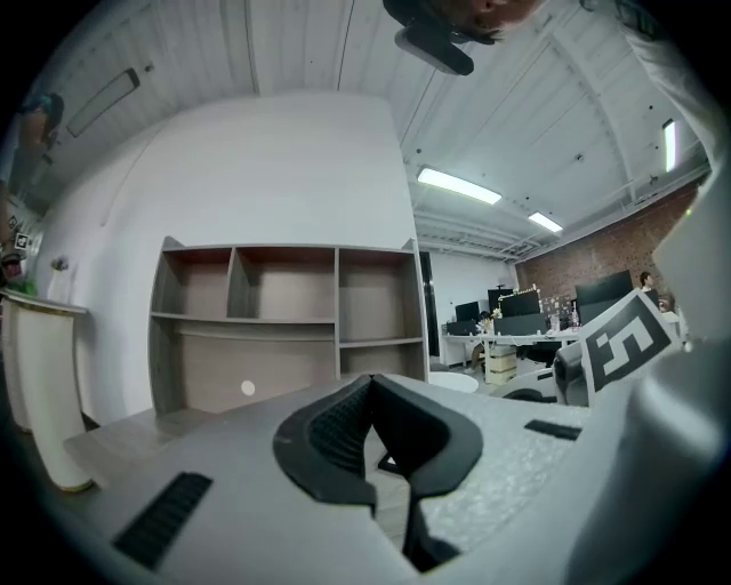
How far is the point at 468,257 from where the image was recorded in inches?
163.98

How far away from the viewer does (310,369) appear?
0.529 metres

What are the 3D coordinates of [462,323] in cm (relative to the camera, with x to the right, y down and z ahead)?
(177.0, 58.2, 293.8)

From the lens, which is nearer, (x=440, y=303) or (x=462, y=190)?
(x=462, y=190)

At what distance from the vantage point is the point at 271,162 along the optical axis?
0.656m

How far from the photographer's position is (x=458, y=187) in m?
1.640

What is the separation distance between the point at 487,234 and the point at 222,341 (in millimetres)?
4286

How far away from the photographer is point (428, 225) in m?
2.912

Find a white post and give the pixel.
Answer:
(40, 393)

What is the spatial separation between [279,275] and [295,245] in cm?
16.1

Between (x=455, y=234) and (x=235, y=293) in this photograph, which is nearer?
(x=235, y=293)

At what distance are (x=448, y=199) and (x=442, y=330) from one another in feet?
8.639

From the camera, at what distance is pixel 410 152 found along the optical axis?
5.405 ft

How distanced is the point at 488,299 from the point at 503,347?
2.246 metres

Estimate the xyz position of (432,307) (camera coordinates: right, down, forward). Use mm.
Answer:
(1479, 346, 3726)

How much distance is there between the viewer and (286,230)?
0.608 meters

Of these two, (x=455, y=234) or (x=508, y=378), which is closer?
(x=508, y=378)

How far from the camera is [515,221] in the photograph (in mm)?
2697
